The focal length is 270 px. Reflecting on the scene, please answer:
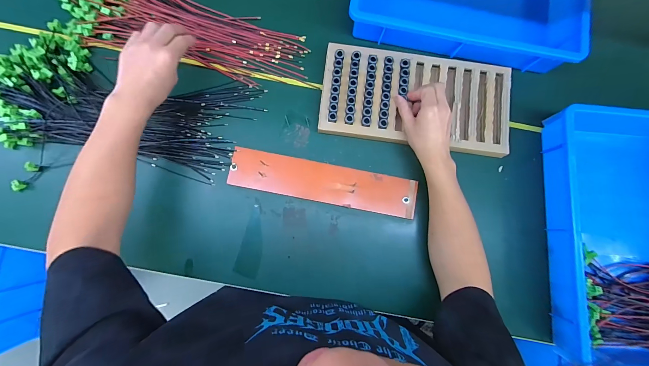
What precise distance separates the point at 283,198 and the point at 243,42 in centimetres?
31.7

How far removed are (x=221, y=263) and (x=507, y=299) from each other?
539mm

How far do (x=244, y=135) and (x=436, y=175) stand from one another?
0.356 meters

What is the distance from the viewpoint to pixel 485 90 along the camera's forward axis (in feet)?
1.742

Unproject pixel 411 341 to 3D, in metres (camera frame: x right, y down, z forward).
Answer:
(0.115, 0.208, 0.359)

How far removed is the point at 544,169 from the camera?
20.65 inches

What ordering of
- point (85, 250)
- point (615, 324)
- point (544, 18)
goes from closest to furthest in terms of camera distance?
point (85, 250)
point (615, 324)
point (544, 18)

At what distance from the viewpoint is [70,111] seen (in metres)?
0.493

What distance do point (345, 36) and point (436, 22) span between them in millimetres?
219

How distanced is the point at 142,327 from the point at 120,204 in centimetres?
18.6

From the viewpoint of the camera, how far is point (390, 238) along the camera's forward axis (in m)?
0.498

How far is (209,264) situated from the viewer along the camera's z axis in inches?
19.03

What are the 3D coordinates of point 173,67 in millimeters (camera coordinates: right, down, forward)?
(-241, -184, 435)

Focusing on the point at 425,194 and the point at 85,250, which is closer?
the point at 85,250

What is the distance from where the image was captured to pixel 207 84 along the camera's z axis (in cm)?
52.6

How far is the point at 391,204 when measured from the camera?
506 mm

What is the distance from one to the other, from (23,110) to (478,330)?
81.0 cm

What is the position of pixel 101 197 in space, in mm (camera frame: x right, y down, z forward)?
(-299, 19, 366)

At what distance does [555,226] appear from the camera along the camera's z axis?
48.8 cm

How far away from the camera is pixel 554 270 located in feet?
1.585

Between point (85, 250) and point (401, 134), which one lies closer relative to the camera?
point (85, 250)

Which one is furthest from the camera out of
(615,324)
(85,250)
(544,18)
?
(544,18)

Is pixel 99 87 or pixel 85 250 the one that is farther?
pixel 99 87
